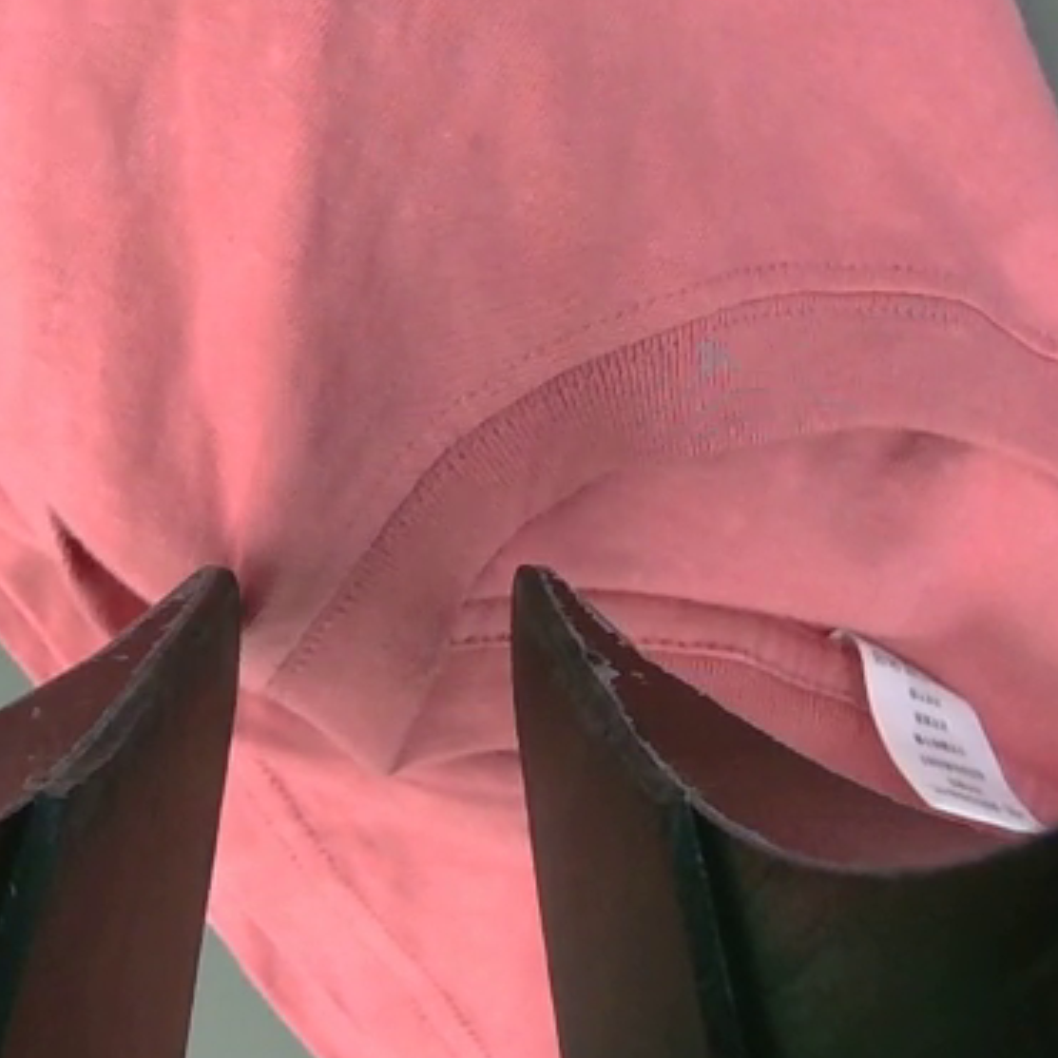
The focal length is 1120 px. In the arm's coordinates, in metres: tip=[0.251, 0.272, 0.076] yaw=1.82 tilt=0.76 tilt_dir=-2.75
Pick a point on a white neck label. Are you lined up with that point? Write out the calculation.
White neck label: at (928, 725)
Where the gripper would land if lowered vertically: (376, 585)
Error right in the image ≈ 0.084 m
Error up in the image ≈ -0.027 m
Image right, in the arm's axes = (cos(yaw), sin(yaw)) = (cos(1.82), sin(1.82)) = (-0.247, 0.969)
Image up, in the arm's axes = (-sin(yaw), cos(yaw)) = (-0.969, -0.247)
Move = error right × image right + error up × image up = 0.084 × (-0.247, 0.969) + (-0.027) × (-0.969, -0.247) = (0.005, 0.088) m
Target = tip + move = (0.251, 0.272) + (0.005, 0.088) = (0.256, 0.360) m
Length of the move = √(0.005² + 0.088²) = 0.088 m
Lined up (within 0.02 m)? 0.088 ≥ 0.02, so no
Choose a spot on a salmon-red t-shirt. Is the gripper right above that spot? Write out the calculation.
Salmon-red t-shirt: at (372, 178)
Where the gripper would land if lowered vertically: (376, 585)
Error right in the image ≈ 0.000 m
Error up in the image ≈ 0.055 m
Image right, in the arm's axes = (cos(yaw), sin(yaw)) = (cos(1.82), sin(1.82)) = (-0.247, 0.969)
Image up, in the arm's axes = (-sin(yaw), cos(yaw)) = (-0.969, -0.247)
Move = error right × image right + error up × image up = 0.000 × (-0.247, 0.969) + 0.055 × (-0.969, -0.247) = (-0.053, -0.014) m
Target = tip + move = (0.251, 0.272) + (-0.053, -0.014) = (0.198, 0.258) m
Length of the move = √((-0.053)² + (-0.014)²) = 0.055 m
Lined up (within 0.02 m)? 0.055 ≥ 0.02, so no
